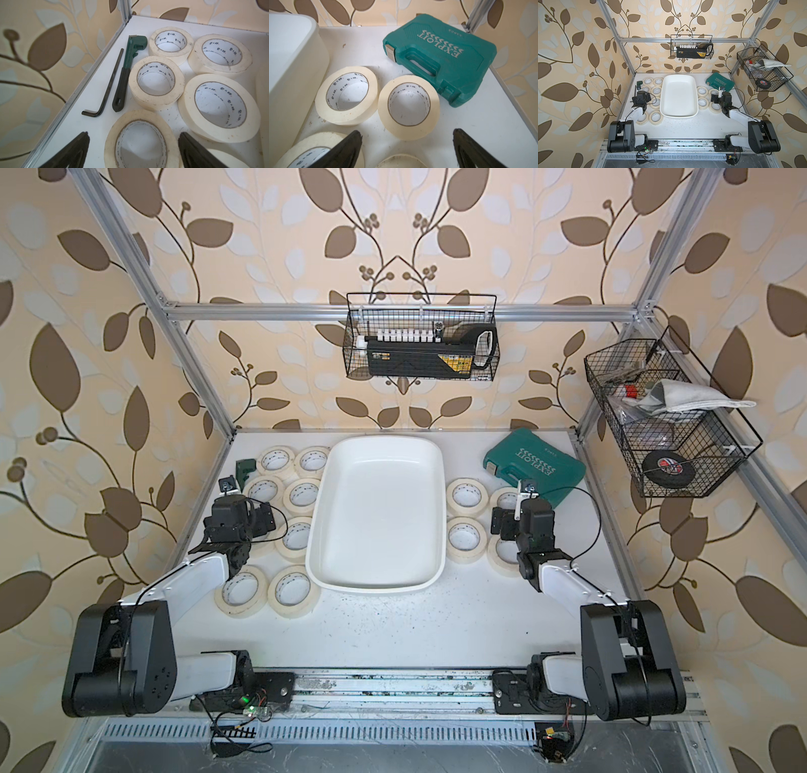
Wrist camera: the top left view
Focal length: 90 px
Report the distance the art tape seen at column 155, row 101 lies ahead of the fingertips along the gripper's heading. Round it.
0.08 metres
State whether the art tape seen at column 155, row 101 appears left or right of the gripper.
Right
